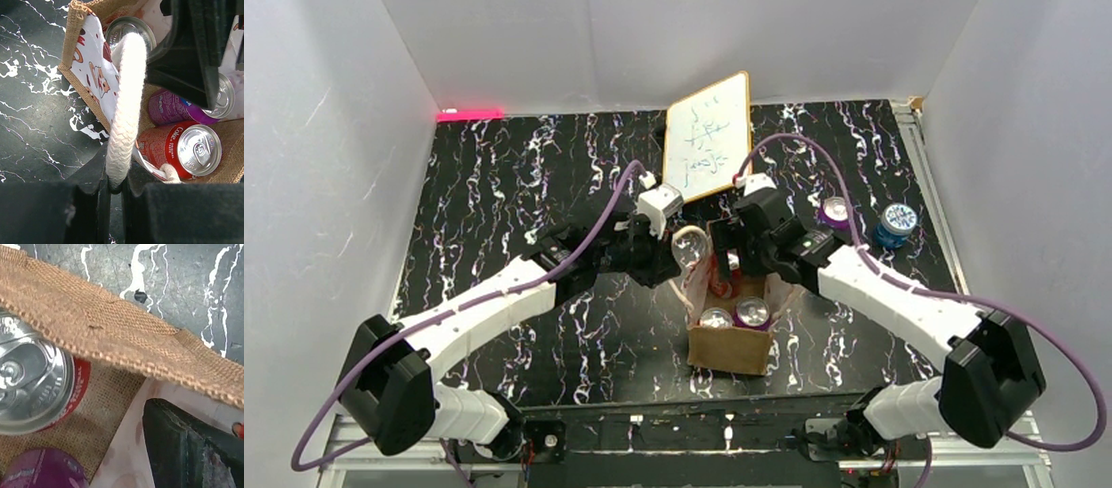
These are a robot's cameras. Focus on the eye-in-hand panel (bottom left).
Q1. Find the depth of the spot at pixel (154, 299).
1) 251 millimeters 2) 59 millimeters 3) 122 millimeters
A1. 1

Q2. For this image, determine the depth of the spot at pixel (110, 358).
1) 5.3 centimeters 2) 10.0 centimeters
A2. 2

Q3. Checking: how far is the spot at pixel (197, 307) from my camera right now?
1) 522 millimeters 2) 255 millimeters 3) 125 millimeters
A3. 2

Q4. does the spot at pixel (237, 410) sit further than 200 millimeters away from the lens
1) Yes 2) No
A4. 2

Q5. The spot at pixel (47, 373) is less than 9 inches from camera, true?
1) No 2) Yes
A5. 2

